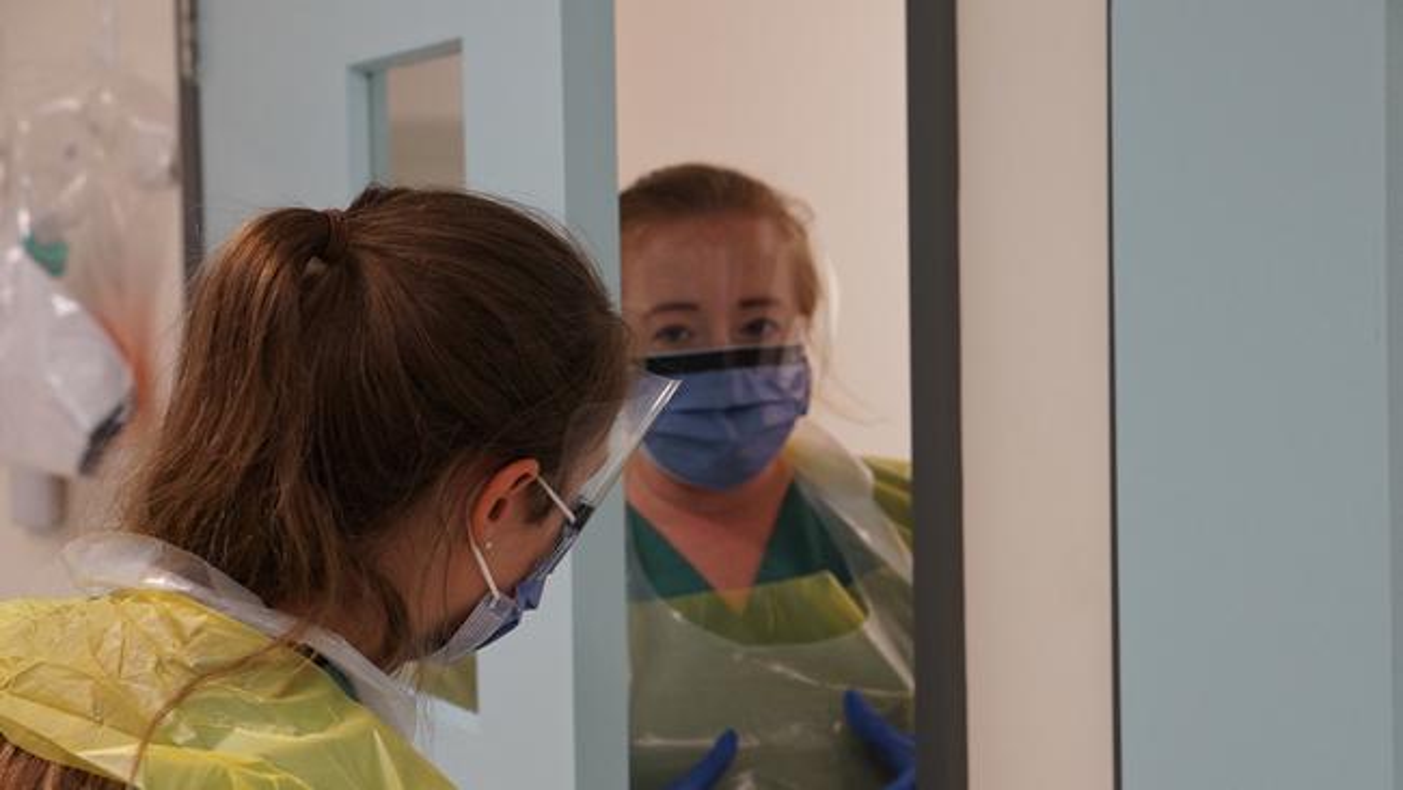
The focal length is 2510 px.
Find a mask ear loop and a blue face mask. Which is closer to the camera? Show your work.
Mask ear loop: at (484, 562), depth ≈ 115.7 cm
Blue face mask: at (728, 413), depth ≈ 197.2 cm
Comparison: 115.7 < 197.2
Answer: mask ear loop
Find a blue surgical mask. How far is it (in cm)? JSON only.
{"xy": [504, 605], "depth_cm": 117.7}
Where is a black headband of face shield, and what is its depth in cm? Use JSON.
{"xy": [724, 359], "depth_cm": 195.8}
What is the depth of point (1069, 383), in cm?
136.8
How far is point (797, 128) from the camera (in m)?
2.22
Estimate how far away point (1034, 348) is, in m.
1.39
